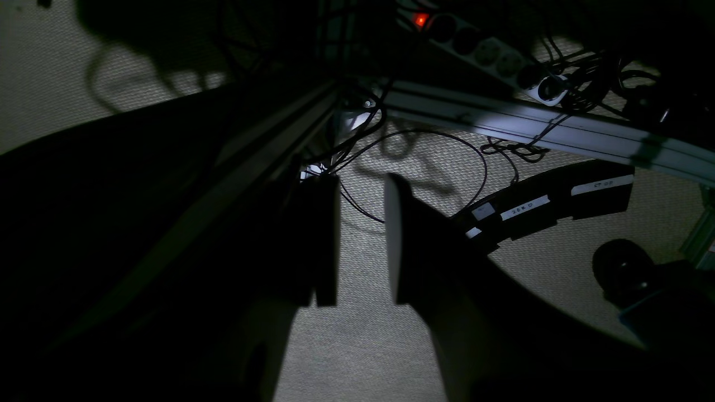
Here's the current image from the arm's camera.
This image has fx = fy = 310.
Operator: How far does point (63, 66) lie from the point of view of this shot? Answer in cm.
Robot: About 55.6 cm from the camera.
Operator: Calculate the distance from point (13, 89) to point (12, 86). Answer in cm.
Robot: I get 0.6 cm.
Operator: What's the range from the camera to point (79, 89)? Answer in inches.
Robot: Maybe 22.6 in.
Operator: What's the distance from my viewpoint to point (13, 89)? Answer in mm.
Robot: Looks like 593 mm.
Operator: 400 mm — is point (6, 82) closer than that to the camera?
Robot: No
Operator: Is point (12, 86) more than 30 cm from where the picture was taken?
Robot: Yes
